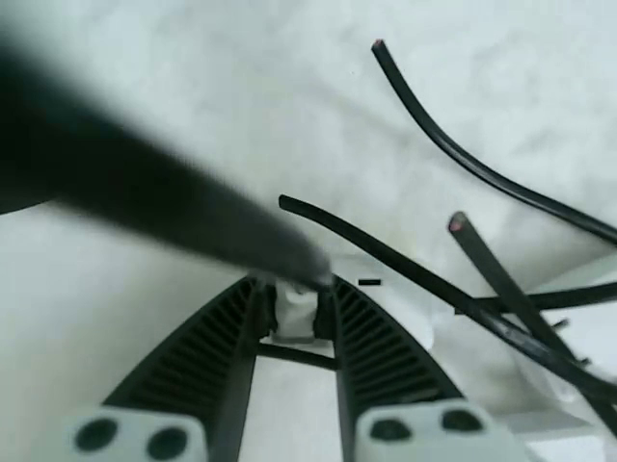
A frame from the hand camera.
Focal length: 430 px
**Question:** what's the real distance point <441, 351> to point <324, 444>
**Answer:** In the real scene, point <441, 351> and point <324, 444> are separated by 45 mm, point to point.

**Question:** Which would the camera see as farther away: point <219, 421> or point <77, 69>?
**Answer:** Measured from the camera, the farther of point <219, 421> and point <77, 69> is point <77, 69>.

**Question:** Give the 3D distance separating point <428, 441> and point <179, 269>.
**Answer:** distance from point <428, 441> to point <179, 269> is roughly 91 mm

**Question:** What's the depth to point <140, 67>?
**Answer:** Point <140, 67> is at a depth of 141 mm.

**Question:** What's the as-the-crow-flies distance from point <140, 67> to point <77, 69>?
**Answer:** The straight-line distance between point <140, 67> and point <77, 69> is 20 mm.

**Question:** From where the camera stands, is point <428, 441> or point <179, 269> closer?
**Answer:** Between point <428, 441> and point <179, 269>, the lens is nearest to point <428, 441>.

